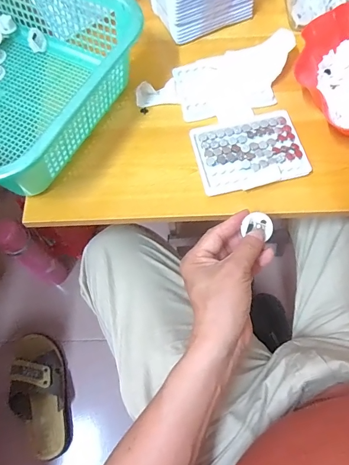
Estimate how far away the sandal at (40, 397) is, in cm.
80.9
